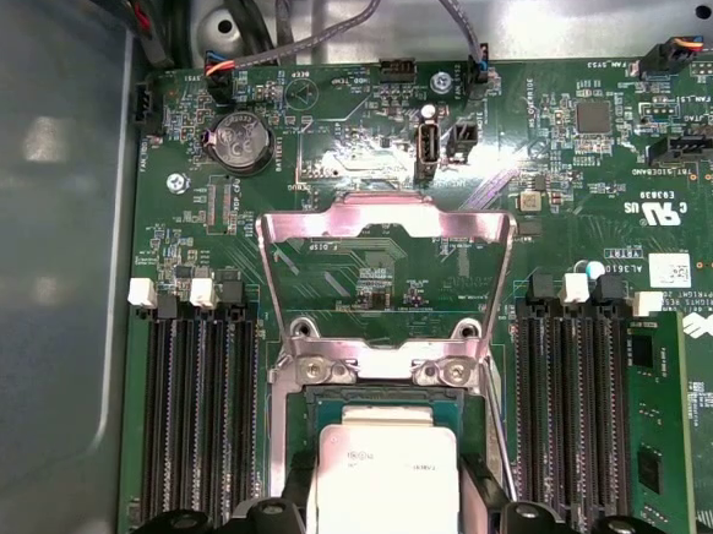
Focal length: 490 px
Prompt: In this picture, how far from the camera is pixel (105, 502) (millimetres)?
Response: Around 160 mm

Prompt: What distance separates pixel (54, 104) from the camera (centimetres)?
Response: Around 13.6 cm

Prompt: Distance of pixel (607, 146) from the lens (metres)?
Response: Around 0.167 m

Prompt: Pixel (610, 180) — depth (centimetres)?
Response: Around 16.6 cm

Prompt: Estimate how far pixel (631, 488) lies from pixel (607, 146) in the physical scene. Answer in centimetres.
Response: Around 11.2 cm

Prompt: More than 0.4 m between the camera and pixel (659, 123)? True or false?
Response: False

